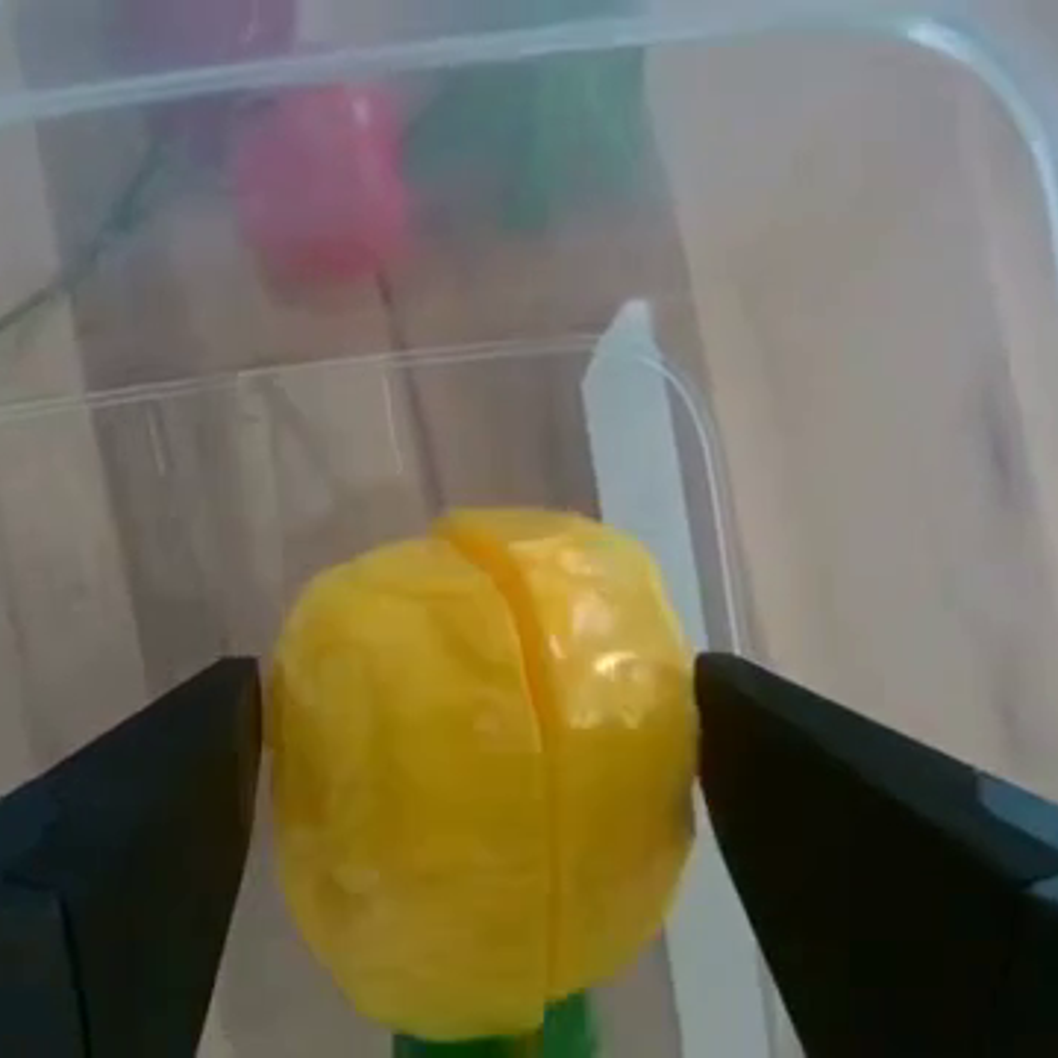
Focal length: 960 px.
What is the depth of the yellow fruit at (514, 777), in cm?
10.4
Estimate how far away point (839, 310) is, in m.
0.14
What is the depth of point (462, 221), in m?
0.14
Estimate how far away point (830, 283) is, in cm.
13.7
